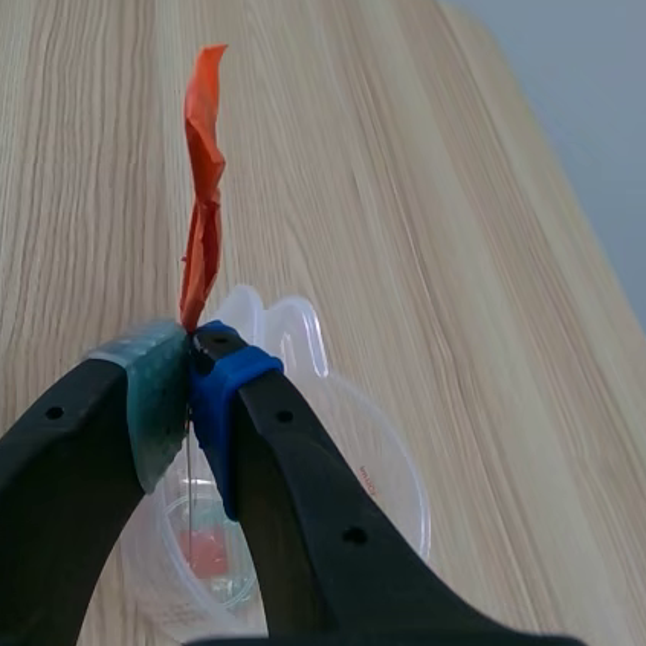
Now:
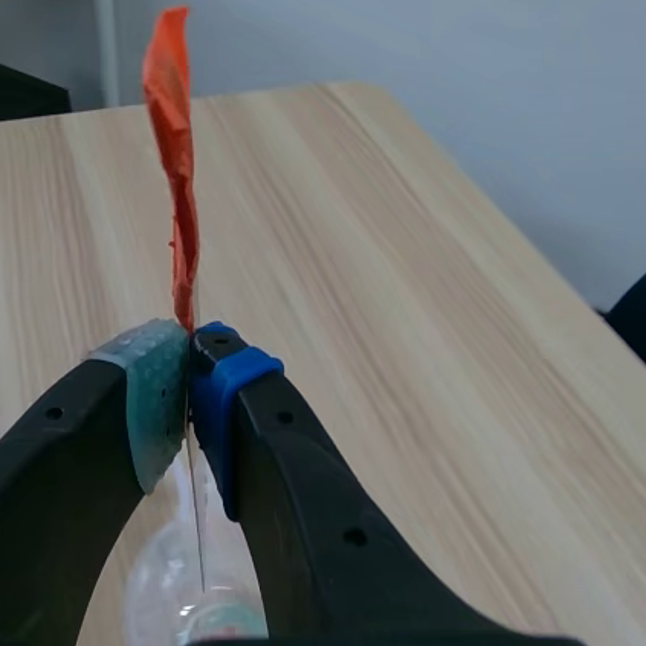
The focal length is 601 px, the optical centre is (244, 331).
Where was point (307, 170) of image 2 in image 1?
[403, 72]
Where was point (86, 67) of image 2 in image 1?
out of view
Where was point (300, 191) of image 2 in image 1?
[392, 88]
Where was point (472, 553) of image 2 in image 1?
[496, 532]
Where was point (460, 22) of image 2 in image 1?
[576, 9]
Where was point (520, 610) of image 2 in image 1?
[532, 610]
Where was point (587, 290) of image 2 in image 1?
hidden
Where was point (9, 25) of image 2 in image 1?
out of view
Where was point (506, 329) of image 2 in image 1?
[565, 316]
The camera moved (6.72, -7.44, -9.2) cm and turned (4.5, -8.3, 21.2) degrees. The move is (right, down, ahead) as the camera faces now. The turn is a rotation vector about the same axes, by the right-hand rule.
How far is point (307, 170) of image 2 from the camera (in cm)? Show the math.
Match in image 1: (403, 72)
Lens distortion: small
With the camera's turn undone = (403, 72) rotated by (-4.5, 8.3, -21.2) degrees = (393, 61)
Parallax in y = 61 - 170 = -109 px
Pixels from centre = 61 - 331 = -270 px
Depth = (focal length × move down - pixels from centre × move ahead) / parallax = (601 × (-7.44) - (-270) × (-9.2)) / (-109) = (-4471.44 - 2484) / (-109) = -6955.44 / (-109) = 63.8 cm
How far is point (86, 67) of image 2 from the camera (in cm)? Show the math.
Match in image 1: out of view, so can't triangulate
Estimated depth ≈ 119.3 cm
